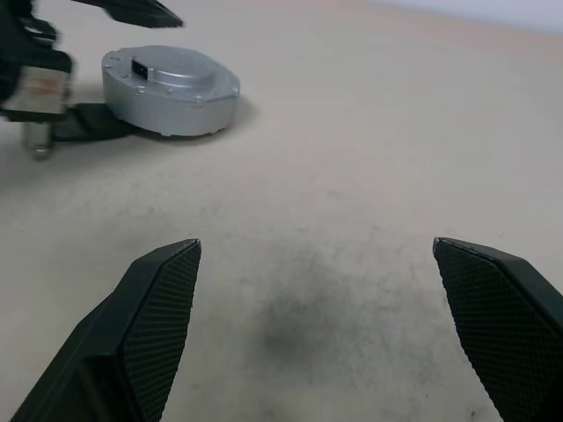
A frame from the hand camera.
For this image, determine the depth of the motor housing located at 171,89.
The depth is 21.0 cm.
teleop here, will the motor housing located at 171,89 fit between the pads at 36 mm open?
no
